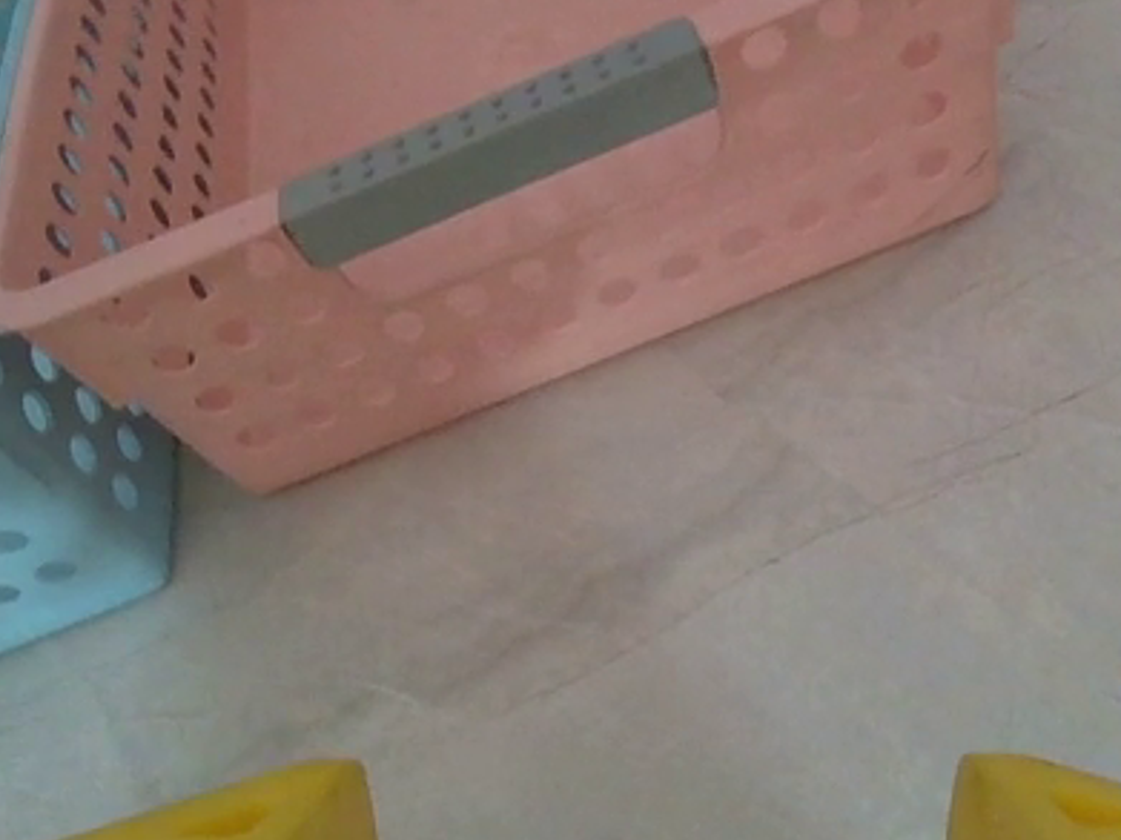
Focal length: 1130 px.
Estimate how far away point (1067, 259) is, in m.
0.244
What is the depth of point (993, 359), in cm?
23.4
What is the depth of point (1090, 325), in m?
0.232
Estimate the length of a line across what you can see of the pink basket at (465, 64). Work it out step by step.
Physical size ≈ 21.6 cm
Edges: (18, 94), (993, 94)
Size in the image = 993 - 18 = 975 px
